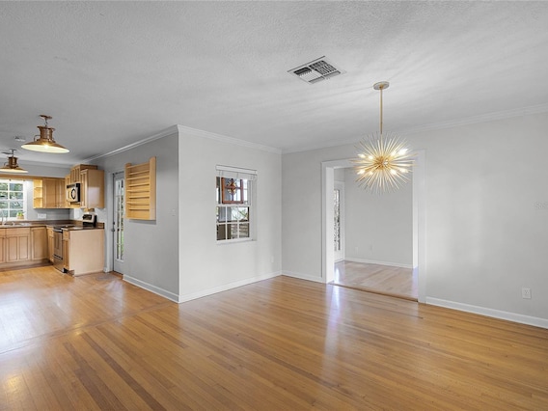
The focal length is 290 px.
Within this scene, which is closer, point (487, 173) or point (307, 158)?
point (487, 173)

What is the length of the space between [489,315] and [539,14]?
11.0 feet

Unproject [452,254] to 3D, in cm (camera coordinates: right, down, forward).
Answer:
(238, 65, 403)

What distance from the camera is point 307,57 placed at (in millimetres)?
2235

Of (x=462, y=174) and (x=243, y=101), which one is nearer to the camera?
(x=243, y=101)

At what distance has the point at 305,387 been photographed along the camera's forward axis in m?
2.22

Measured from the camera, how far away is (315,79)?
2608 millimetres

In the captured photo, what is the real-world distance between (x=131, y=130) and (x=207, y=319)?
2.87 m

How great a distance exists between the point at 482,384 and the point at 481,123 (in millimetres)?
3040

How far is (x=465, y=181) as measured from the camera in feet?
12.9

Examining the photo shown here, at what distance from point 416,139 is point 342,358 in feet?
10.5

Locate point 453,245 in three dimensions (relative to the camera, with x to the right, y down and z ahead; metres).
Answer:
(2.40, 0.53, 4.02)

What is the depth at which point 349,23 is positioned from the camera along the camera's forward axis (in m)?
1.84

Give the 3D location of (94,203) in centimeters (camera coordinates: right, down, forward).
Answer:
(-375, -5, 591)

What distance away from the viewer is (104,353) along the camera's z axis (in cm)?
265

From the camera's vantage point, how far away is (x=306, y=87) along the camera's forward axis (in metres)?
2.79

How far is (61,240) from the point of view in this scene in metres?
6.01

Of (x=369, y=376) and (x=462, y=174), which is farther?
(x=462, y=174)

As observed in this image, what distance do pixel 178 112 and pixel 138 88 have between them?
0.74 m

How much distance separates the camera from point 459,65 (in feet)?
7.91

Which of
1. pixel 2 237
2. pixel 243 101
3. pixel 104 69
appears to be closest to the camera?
pixel 104 69

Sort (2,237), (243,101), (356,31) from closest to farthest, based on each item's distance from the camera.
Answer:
1. (356,31)
2. (243,101)
3. (2,237)

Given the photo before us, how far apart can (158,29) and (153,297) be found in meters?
3.70
